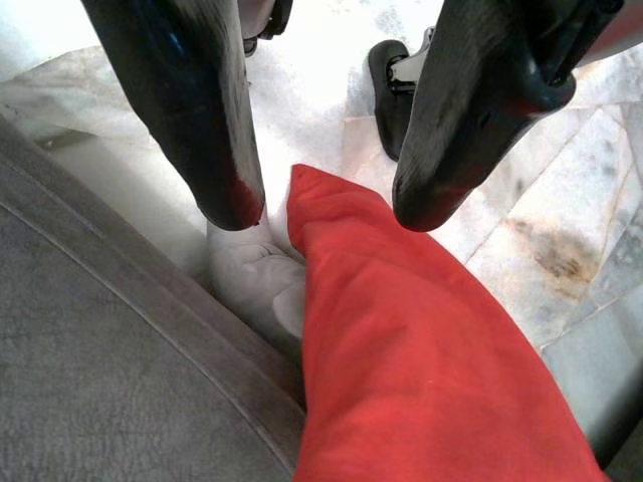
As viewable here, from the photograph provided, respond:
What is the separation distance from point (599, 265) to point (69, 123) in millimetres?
1000

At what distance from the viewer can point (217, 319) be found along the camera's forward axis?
0.310 metres

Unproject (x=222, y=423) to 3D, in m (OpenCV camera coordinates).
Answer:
(-0.062, 0.112, 0.241)

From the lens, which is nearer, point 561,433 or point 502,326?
point 561,433

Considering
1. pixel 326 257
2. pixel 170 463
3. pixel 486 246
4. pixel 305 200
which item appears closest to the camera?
pixel 170 463

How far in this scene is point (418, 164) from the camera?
0.085m

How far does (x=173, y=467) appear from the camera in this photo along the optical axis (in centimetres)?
21.6

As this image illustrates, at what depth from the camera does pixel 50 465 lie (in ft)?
0.622

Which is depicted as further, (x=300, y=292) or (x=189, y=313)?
(x=300, y=292)

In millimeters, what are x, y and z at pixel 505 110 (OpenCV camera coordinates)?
(28, -20, 61)

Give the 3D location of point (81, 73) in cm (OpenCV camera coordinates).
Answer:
(-34.0, -23.2, 55.3)

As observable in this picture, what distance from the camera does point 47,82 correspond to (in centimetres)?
54.3

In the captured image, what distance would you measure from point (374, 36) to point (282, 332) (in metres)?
0.504

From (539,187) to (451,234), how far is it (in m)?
0.212

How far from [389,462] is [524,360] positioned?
159 mm

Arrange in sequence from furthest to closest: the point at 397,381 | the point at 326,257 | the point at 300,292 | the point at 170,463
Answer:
the point at 300,292 > the point at 326,257 > the point at 170,463 > the point at 397,381

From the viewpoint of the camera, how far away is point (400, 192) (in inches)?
3.92

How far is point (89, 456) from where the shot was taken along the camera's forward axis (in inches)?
7.77

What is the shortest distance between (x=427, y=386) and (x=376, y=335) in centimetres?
4.2

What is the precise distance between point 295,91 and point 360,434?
0.563 meters

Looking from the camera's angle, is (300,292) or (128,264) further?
(300,292)

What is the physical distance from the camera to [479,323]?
0.288m

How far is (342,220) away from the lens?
468 mm
